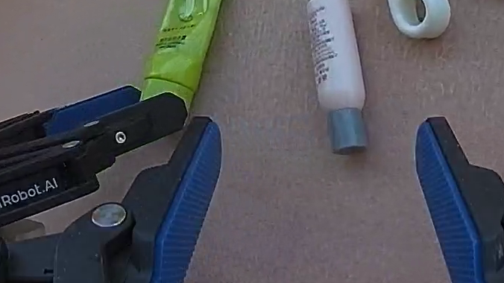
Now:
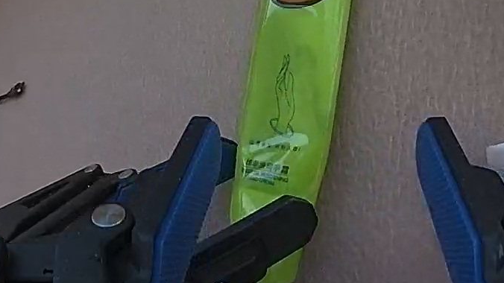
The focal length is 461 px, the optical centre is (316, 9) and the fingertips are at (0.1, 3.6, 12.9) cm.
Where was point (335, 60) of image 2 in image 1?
out of view
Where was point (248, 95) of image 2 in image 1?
[167, 5]
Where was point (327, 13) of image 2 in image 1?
out of view
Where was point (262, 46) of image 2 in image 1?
out of view
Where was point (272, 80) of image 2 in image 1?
out of view
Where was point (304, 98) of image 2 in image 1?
out of view
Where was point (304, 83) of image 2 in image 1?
out of view
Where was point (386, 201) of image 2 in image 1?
[250, 62]
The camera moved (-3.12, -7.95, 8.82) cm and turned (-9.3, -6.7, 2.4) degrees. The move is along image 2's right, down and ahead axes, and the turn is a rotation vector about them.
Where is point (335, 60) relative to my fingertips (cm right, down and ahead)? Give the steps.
Match in image 1: out of view, so can't triangulate
Depth by eye ≈ 16.9 cm
Right of the camera = (x - centre x) * depth / focal length = (335 - 316) * 16.9 / 461 = 0.7 cm
Down from the camera = (y - centre y) * depth / focal length = (60 - 9) * 16.9 / 461 = 1.9 cm
Offset = (right, down, depth) - fingertips = (0.7, 1.9, 16.9) - (0.1, 3.6, 12.9) = (0.6, -1.7, 4.0) cm
Between the fingers? no
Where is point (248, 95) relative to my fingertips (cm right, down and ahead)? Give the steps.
Match in image 1: (167, 5)
Lens distortion: small
Corrected for the turn = (167, 5) rotated by (9.3, 6.7, -2.4) degrees = (222, -64)
Shift in y = -64 - 95 = -159 px
Pixels from centre = -64 - 9 = -73 px
Depth = (focal length * move down - pixels from centre * move ahead) / shift = (461 * (-7.95) - (-73) * 8.82) / (-159) = (-3664.95 - (-643.86)) / (-159) = -3021.09 / (-159) = 19.0 cm
Right of the camera = (x - centre x) * depth / focal length = (248 - 316) * 19.0 / 461 = -2.8 cm
Down from the camera = (y - centre y) * depth / focal length = (95 - 9) * 19.0 / 461 = 3.5 cm
Offset = (right, down, depth) - fingertips = (-2.8, 3.5, 19.0) - (0.1, 3.6, 12.9) = (-2.9, -0.1, 6.1) cm
Between the fingers? no
